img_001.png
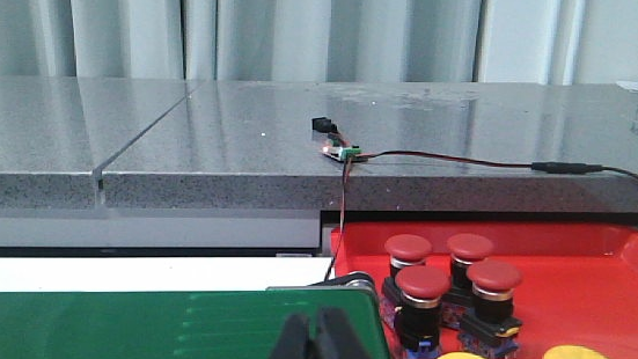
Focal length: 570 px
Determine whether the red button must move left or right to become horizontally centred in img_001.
Left.
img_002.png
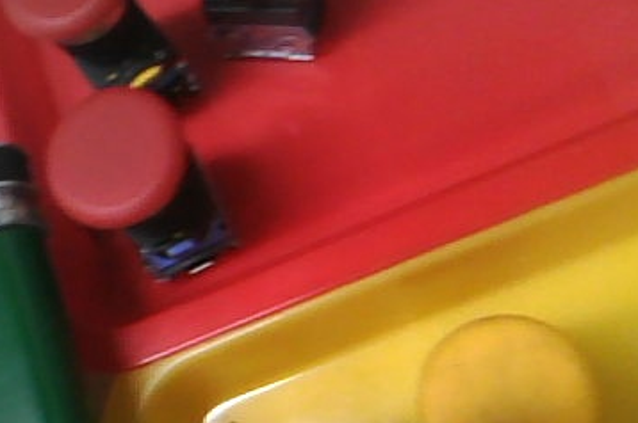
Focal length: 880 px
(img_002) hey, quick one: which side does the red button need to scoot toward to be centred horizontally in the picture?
Right.
